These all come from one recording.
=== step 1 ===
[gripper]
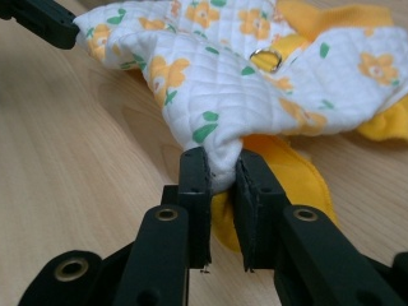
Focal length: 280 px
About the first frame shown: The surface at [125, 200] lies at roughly 17.5 cm from the camera.
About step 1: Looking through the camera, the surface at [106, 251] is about 15.6 cm away.
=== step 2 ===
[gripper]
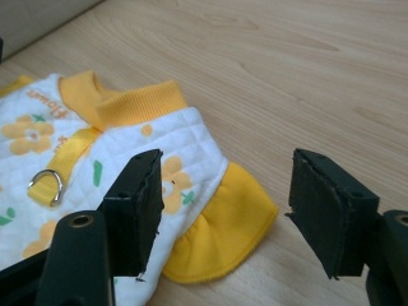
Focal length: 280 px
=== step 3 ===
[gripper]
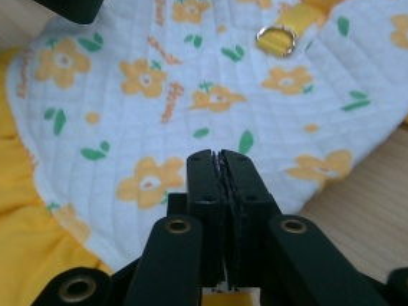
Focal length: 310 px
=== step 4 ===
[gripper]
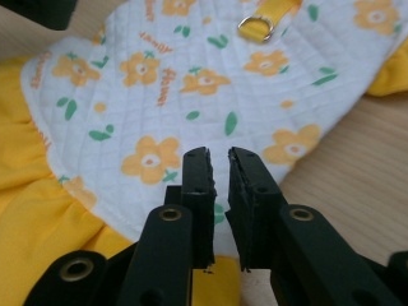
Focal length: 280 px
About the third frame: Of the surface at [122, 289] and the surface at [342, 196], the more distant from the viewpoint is the surface at [342, 196].
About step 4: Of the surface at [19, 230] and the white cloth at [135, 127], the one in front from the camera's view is the surface at [19, 230].
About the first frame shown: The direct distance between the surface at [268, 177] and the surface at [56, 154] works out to 17.6 cm.
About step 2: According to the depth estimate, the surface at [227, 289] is 12.6 cm from the camera.
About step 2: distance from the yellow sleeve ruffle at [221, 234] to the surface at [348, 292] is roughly 6.0 cm
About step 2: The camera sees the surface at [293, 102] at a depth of 18.6 cm.
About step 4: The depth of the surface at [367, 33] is 16.2 cm.
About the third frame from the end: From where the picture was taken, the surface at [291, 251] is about 13.1 cm away.
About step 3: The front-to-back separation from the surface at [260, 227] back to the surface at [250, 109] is 8.3 cm.
